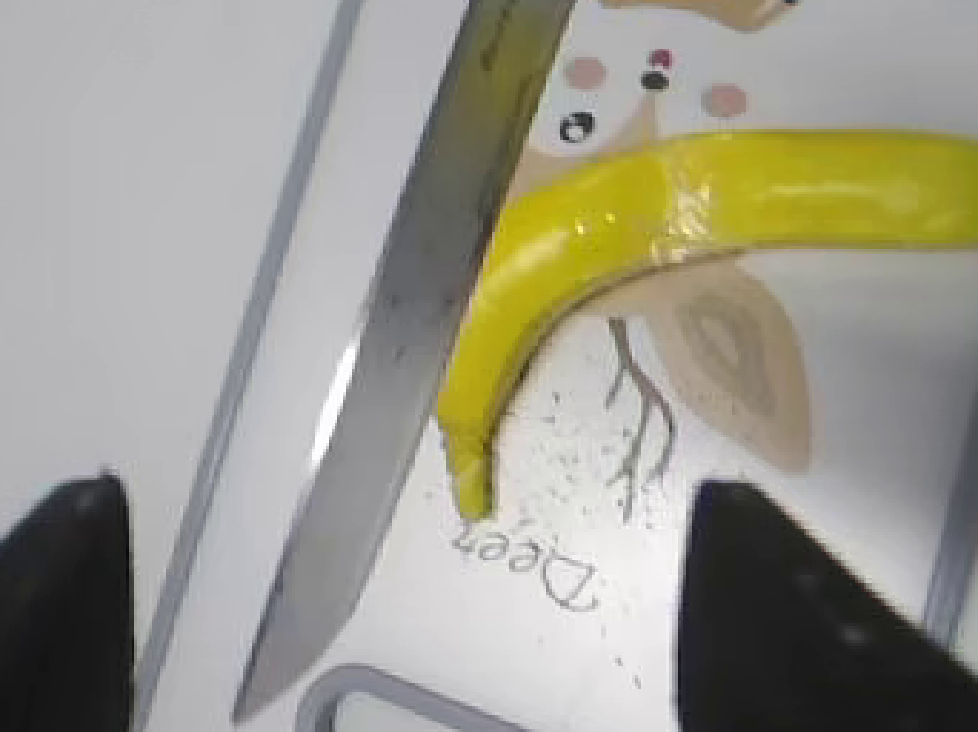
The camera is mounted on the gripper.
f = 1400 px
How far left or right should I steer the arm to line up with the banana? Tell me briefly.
It's 80 mm right.

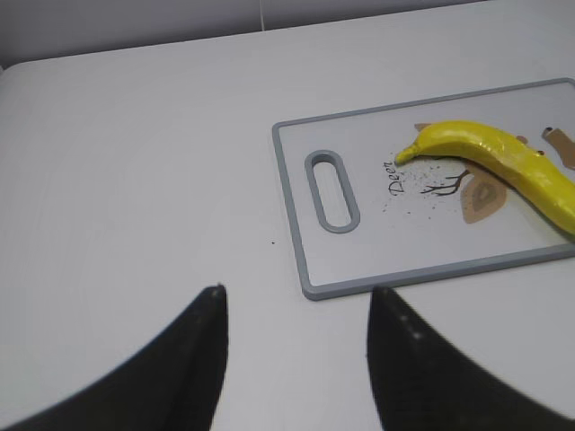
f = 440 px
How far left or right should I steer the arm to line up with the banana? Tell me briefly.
It's 212 mm right.

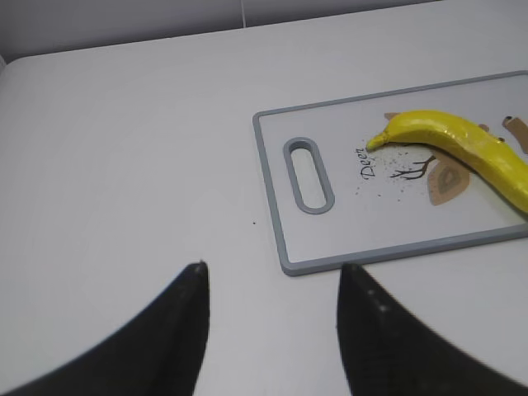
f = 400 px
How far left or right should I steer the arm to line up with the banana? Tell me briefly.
It's 212 mm right.

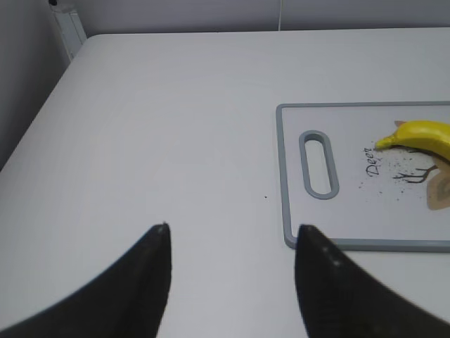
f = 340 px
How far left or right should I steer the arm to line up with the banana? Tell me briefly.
It's 236 mm right.

